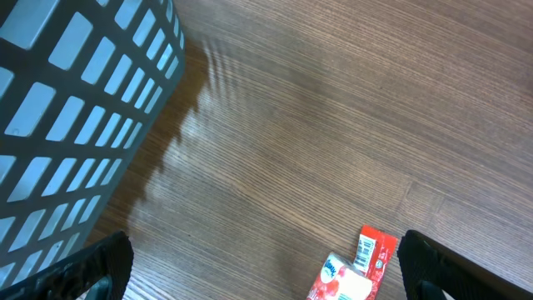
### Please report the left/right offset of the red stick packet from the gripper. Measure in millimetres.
right by 110 mm

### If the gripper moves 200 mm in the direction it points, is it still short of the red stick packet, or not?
no

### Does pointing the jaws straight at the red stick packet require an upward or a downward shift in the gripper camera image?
down

